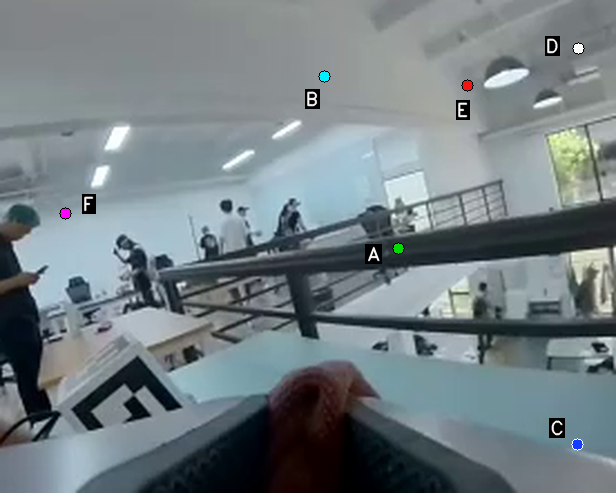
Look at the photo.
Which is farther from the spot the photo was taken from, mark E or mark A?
Mark E.

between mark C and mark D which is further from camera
Mark D.

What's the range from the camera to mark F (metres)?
5.34 meters.

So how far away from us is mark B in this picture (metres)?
3.65 meters.

